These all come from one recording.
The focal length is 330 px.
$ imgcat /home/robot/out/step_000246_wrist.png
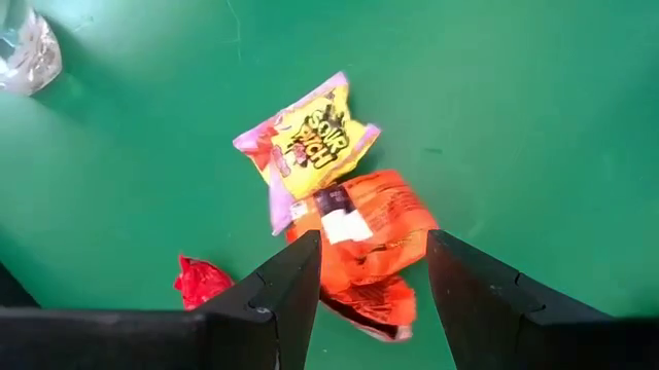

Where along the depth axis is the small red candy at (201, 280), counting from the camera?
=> About 182 mm from the camera.
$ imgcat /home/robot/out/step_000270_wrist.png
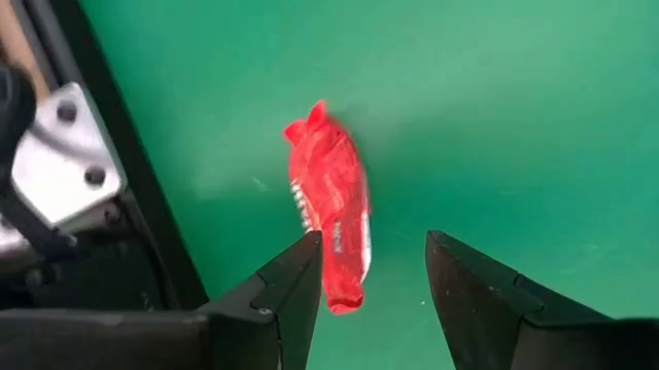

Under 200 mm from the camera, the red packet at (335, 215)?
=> yep
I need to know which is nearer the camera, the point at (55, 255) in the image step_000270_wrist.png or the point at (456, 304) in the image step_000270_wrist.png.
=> The point at (456, 304) in the image step_000270_wrist.png is nearer the lens.
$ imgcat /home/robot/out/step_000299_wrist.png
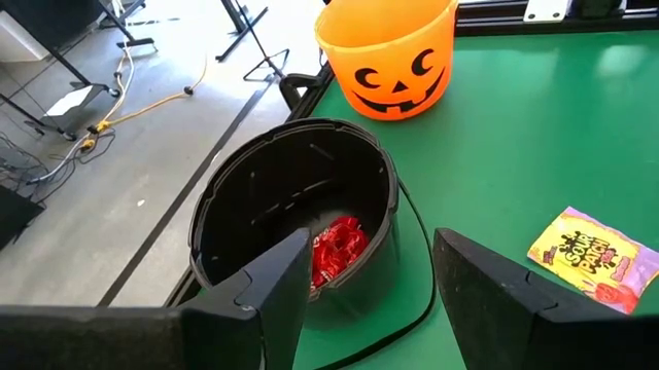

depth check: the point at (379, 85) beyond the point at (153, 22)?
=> nope
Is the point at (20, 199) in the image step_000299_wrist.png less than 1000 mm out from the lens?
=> nope
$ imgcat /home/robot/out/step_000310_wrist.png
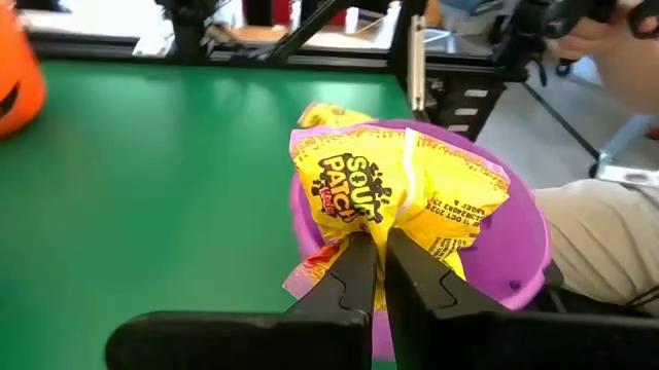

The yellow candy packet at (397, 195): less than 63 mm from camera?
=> nope
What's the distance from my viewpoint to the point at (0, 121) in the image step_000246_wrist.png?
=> About 250 mm from the camera.
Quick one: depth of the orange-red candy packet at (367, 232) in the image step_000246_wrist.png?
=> It's about 142 mm away.
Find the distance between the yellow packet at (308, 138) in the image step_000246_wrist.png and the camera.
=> About 179 mm.
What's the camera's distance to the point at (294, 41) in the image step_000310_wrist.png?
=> I'd estimate 548 mm.
